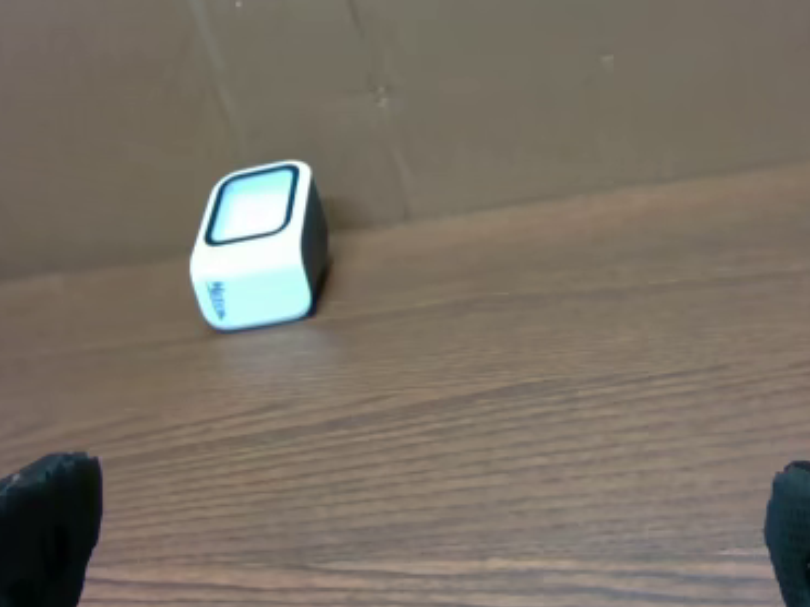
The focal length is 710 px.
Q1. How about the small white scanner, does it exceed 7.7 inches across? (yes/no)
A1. no

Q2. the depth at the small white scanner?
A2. about 20.9 inches

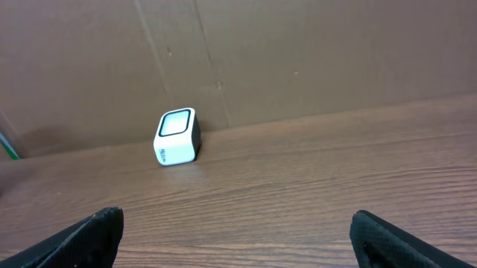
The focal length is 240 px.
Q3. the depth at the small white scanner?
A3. about 20.8 inches

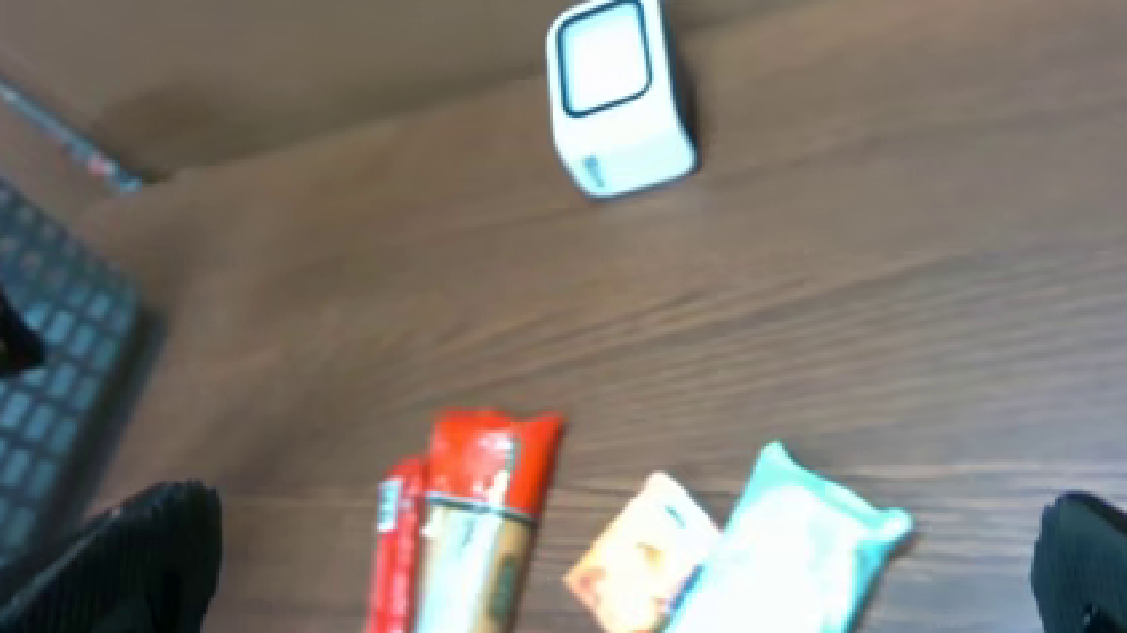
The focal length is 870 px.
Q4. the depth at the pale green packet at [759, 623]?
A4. about 15.5 inches

